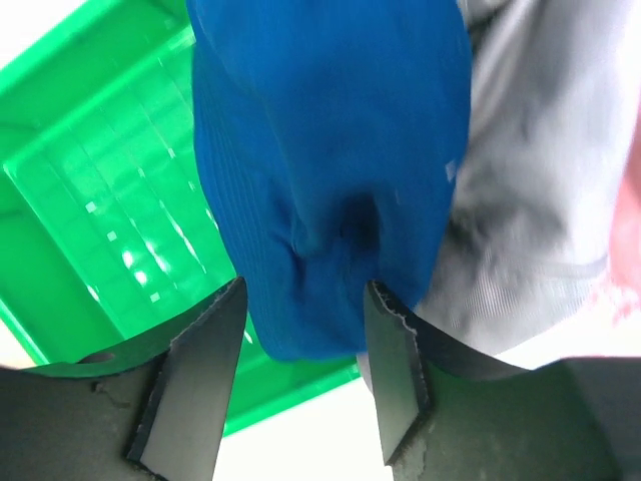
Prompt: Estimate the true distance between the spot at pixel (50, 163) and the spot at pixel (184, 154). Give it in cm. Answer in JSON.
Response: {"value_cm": 10.0}

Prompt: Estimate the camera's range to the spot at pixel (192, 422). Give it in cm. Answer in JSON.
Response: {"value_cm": 8.3}

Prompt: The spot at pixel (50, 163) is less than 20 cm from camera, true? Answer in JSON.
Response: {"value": false}

